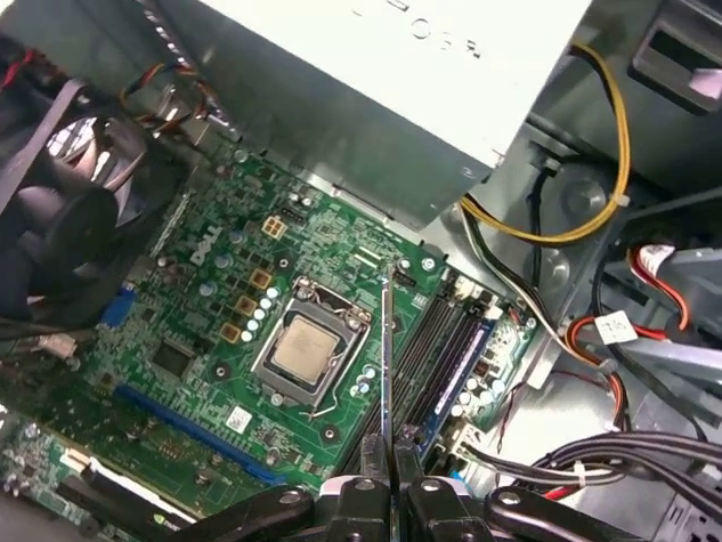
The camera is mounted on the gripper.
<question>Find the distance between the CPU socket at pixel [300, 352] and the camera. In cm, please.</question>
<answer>26.6</answer>
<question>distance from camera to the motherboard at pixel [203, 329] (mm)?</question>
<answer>272</answer>
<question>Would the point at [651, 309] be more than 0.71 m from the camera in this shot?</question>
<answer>no</answer>
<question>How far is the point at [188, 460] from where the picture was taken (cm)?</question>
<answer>23.1</answer>
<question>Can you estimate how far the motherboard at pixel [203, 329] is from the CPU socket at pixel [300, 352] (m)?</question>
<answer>0.061</answer>
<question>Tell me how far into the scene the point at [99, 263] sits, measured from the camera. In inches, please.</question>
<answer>8.2</answer>
